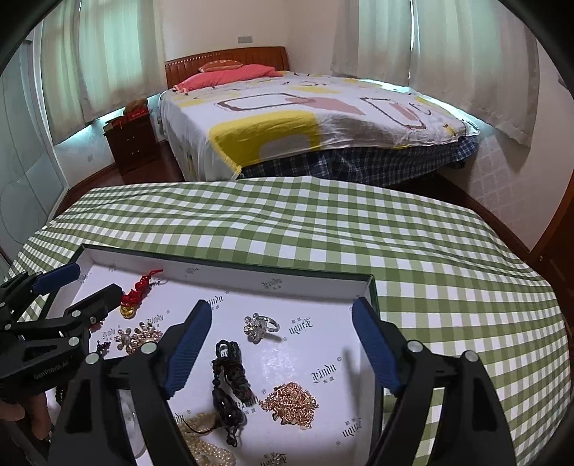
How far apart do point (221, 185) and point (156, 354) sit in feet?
0.990

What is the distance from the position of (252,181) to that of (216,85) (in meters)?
1.639

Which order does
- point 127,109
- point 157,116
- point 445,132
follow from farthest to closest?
point 157,116 > point 127,109 > point 445,132

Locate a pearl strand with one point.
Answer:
(204, 430)

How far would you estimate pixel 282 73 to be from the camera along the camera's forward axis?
1.750m

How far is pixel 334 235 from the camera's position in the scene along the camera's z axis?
237mm

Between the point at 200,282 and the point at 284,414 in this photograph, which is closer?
the point at 284,414

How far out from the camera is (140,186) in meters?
0.396

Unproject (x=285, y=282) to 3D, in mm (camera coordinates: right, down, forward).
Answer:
(4, 28, 171)

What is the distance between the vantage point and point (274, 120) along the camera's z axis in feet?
1.171

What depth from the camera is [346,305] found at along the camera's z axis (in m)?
0.173

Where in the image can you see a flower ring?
[259,326]

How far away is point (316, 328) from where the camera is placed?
0.162 meters

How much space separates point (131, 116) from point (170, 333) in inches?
84.62

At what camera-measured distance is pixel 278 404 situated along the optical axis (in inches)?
4.80

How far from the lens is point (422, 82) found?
34.72 inches

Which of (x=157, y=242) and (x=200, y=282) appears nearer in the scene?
(x=200, y=282)

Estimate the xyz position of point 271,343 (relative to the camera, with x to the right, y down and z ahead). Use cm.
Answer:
(-0.6, 7.4, 15.5)

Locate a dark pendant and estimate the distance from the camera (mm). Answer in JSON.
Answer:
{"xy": [229, 376], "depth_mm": 129}

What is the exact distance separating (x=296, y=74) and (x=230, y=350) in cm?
244.8
